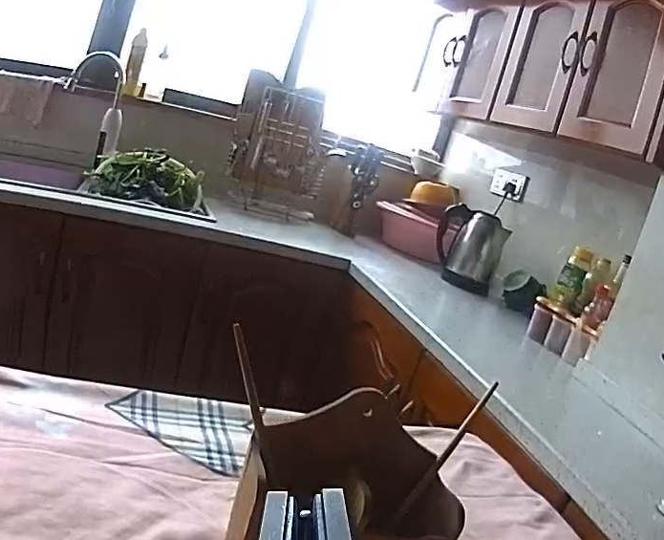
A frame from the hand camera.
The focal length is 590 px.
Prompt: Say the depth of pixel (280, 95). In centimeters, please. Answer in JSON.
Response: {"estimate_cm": 172.7}

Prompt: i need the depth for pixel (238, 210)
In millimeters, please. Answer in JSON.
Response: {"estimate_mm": 1674}

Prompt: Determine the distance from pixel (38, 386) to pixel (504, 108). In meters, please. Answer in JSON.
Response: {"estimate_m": 1.306}

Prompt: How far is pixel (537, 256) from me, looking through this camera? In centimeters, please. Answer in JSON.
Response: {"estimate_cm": 164.6}

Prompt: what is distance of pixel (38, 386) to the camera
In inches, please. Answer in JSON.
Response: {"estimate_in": 22.9}

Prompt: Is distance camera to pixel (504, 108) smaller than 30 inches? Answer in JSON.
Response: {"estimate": false}

